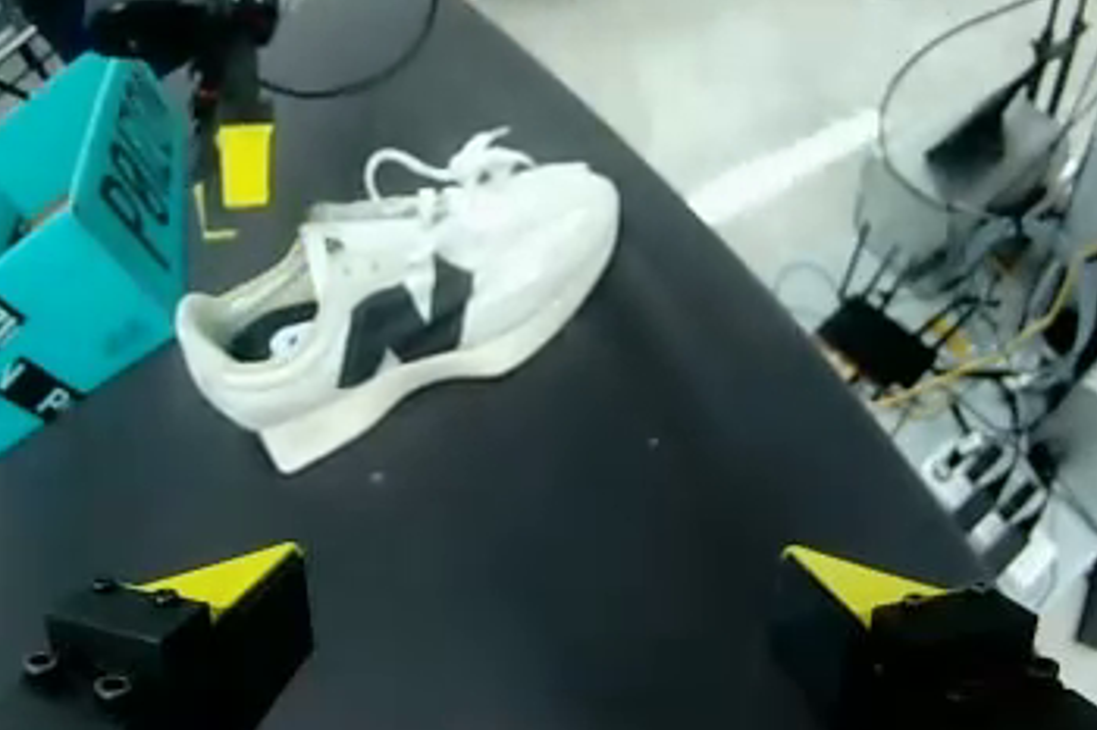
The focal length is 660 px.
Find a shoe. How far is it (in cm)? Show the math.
Pixel: (415, 289)
Endpoints: (341, 203), (474, 378)
Span in the image = √((474 - 341)² + (378 - 203)²) = 220 px
True span ≈ 13.2 cm
Distance = focal length × true span / span in the image = 660 × 13.2 / 220 = 39.6 cm
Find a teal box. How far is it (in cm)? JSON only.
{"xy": [48, 274], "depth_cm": 39.5}
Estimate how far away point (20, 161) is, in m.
0.648
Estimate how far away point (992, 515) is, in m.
0.792
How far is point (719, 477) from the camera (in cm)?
33.9
